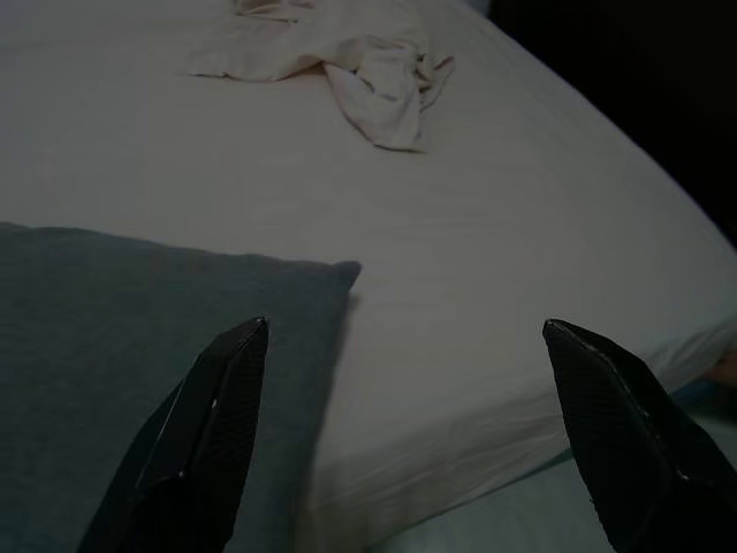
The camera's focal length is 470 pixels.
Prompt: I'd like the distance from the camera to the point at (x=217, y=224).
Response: It's about 534 millimetres away.

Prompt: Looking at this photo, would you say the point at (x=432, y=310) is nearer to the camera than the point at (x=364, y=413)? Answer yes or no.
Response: no

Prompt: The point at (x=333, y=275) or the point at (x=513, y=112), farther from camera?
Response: It's the point at (x=513, y=112).

